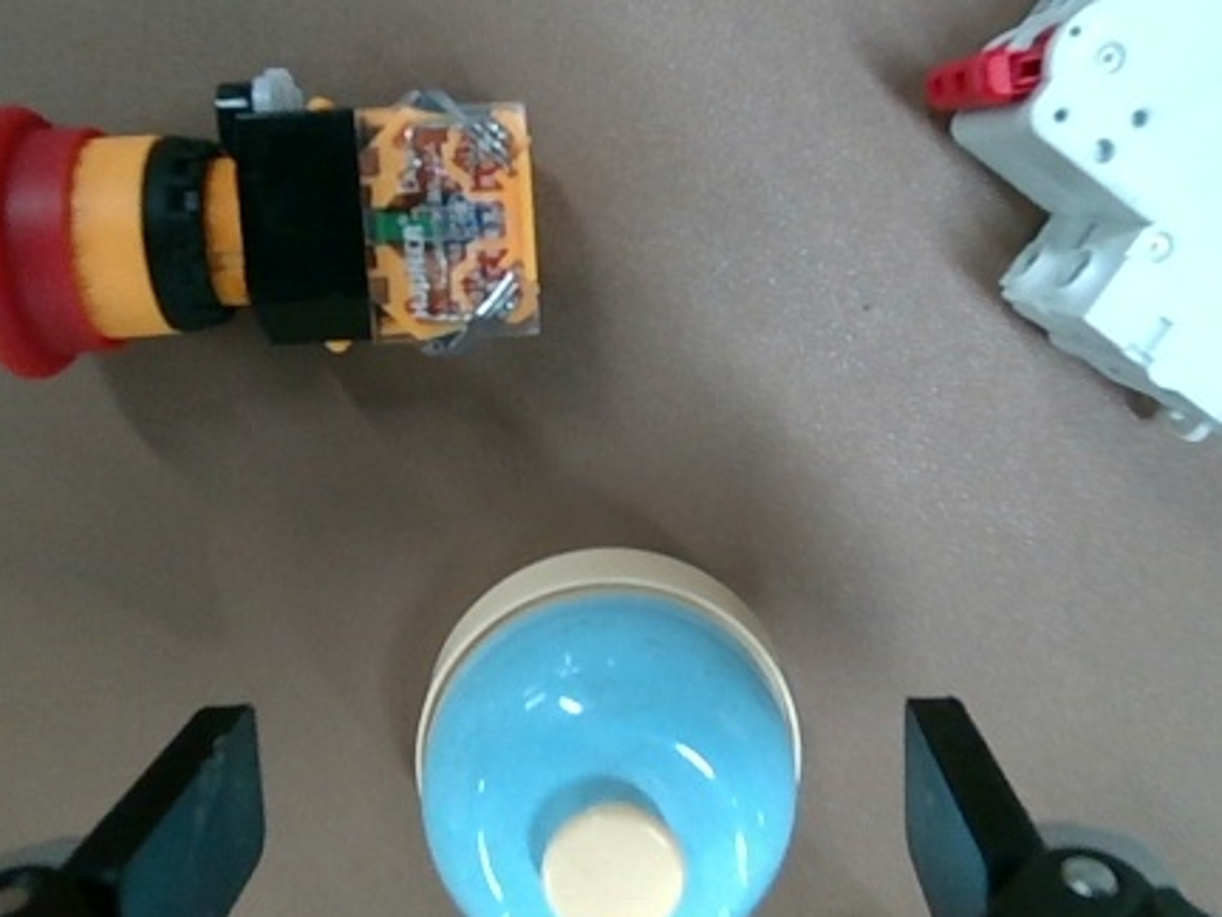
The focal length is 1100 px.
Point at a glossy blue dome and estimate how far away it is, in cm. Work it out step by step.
Pixel: (601, 697)
Edges: (422, 785), (796, 785)
Size in pixels = 796 − 422 = 374 px
True size ≈ 5.6 cm
Depth = focal length × true size / size in pixels = 1100 × 5.6 / 374 = 16.5 cm
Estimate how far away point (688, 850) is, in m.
0.154
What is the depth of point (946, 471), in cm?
18.7
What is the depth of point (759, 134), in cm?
17.8
